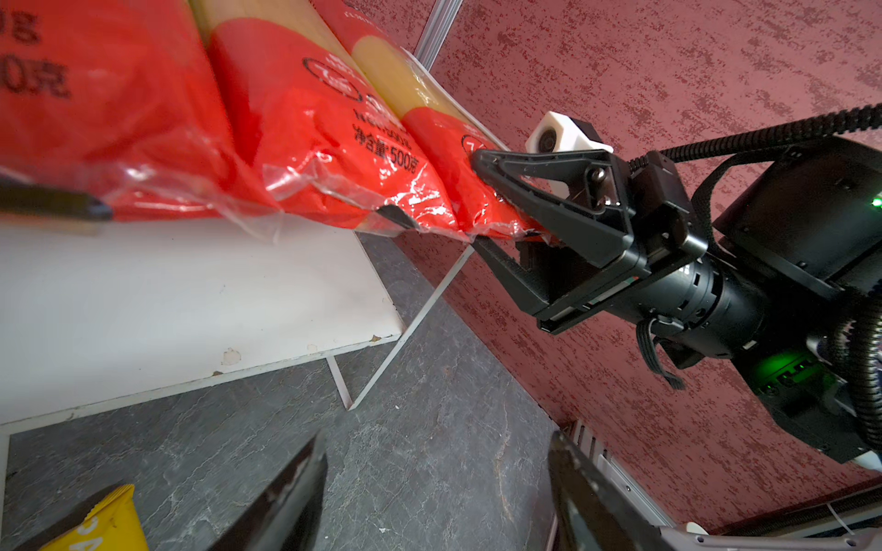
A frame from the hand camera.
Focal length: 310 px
How far is the red pasta package located at (115, 127) displaced vertically from the end effector's aim, in the end effector frame?
up by 8.5 centimetres
how far left-right is the red pasta package located at (115, 127) relative to the hand
left by 5.8 centimetres
